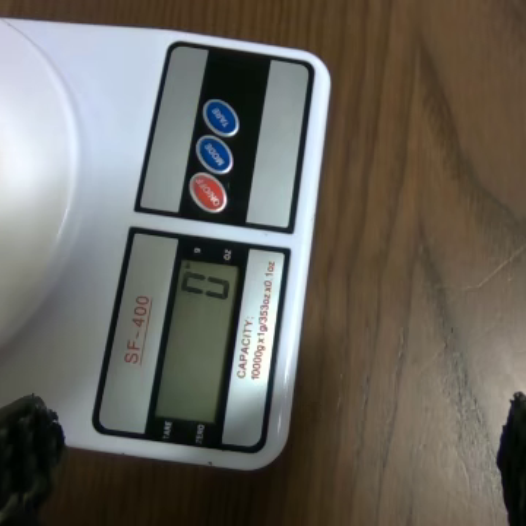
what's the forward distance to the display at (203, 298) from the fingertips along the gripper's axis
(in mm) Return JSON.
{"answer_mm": 69}
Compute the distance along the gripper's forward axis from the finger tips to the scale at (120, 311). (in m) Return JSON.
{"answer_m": 0.065}
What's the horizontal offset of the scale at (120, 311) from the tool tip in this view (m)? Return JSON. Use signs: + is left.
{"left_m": 0.054}
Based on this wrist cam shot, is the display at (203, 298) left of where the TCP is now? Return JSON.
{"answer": true}
